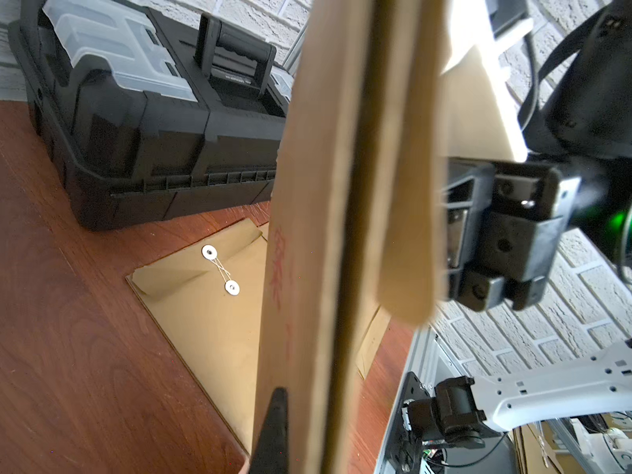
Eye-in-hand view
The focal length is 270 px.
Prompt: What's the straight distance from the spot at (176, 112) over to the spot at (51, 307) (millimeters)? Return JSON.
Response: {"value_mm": 226}

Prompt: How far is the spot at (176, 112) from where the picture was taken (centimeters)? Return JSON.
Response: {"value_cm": 25.5}

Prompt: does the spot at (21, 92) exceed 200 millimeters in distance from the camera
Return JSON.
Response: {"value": true}

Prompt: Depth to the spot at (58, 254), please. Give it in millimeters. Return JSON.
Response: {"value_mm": 271}

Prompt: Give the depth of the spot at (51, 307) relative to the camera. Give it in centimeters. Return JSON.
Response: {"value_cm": 24.5}

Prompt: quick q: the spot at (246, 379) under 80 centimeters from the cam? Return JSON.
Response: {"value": true}

